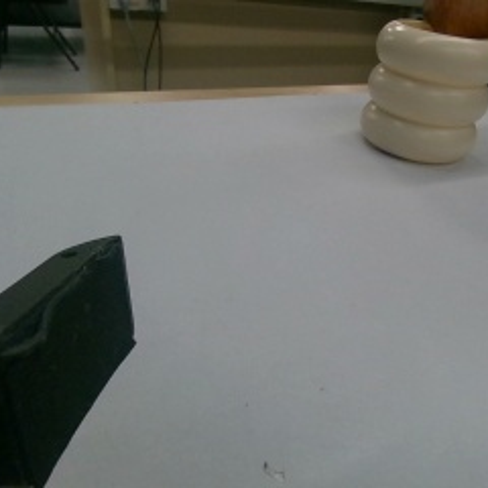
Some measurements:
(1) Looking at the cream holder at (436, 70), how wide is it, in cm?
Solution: 9.5 centimeters
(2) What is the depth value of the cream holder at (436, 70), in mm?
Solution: 333 millimeters
